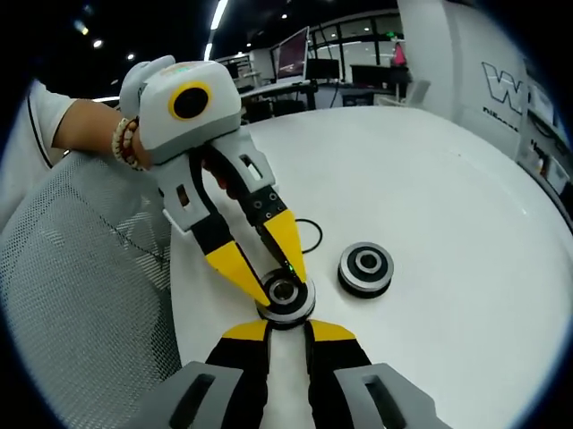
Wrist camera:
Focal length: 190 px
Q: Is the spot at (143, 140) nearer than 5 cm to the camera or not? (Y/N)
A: N
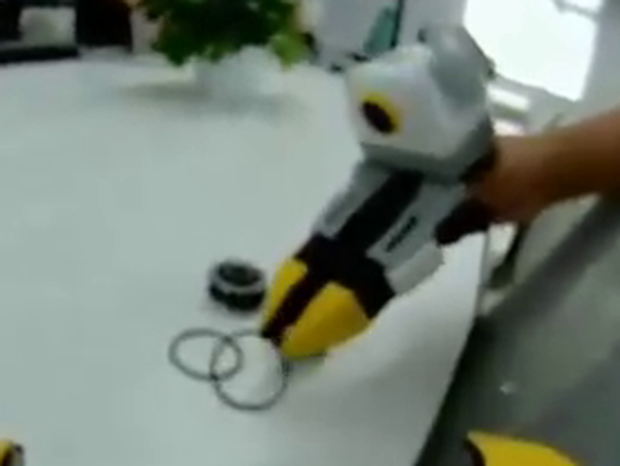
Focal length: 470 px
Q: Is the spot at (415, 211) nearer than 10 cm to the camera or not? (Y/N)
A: N
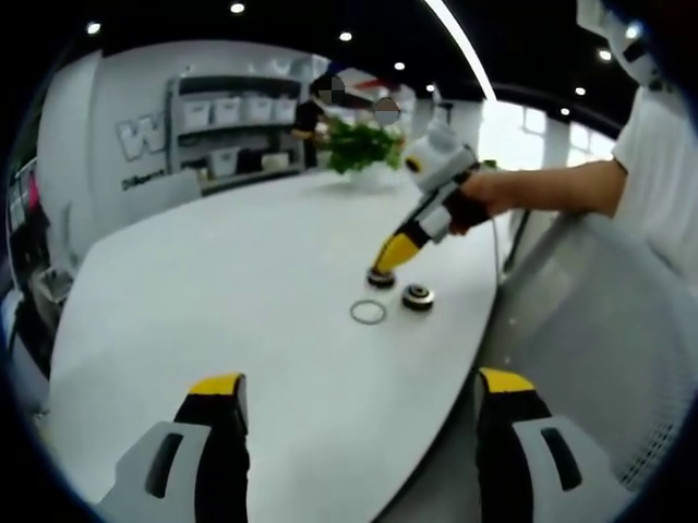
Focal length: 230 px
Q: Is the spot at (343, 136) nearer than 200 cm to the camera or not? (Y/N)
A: Y
